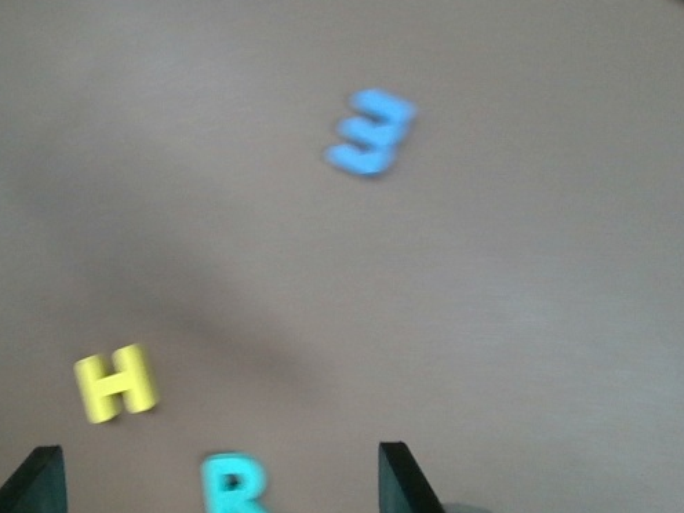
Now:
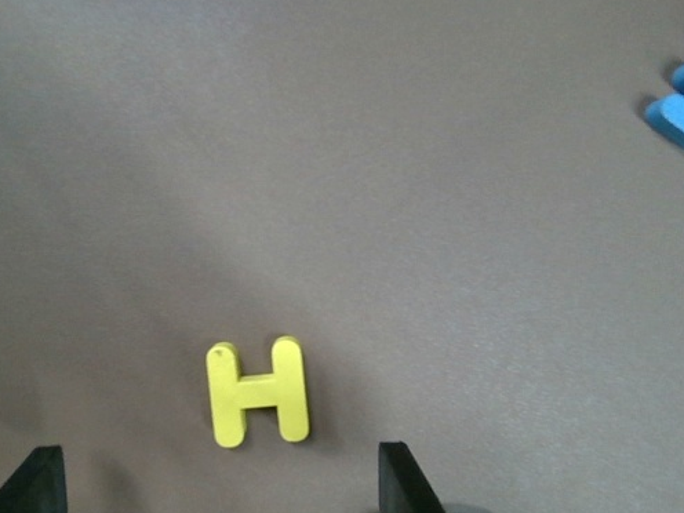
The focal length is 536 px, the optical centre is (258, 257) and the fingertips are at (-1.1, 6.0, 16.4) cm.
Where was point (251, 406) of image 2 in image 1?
[110, 393]
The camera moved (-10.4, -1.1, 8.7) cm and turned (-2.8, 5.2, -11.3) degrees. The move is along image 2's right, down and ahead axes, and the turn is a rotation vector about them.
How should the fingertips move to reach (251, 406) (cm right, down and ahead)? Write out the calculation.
In image 1: (110, 393)
Lens distortion: small
Without the rotation = (110, 393) rotated by (2.8, -5.2, 11.3) degrees = (36, 332)
Parallax in x = 36 − 251 = -215 px
Pixels from centre = 36 − 258 = -222 px
Depth = (focal length × move right − pixels from centre × move ahead) ÷ parallax = (536 × (-10.4) − (-222) × 8.7) ÷ (-215) = (-5574.4 − (-1931.4)) ÷ (-215) = -3643 ÷ (-215) = 16.9 cm
Right of the camera = (x − centre x) × depth ÷ focal length = (251 − 258) × 16.9 ÷ 536 = -0.2 cm
Down from the camera = (y − centre y) × depth ÷ focal length = (406 − 257) × 16.9 ÷ 536 = 4.7 cm
Offset = (right, down, depth) − fingertips = (-0.2, 4.7, 16.9) − (-1.1, 6.0, 16.4) = (0.9, -1.3, 0.5) cm
Between the fingers? maybe
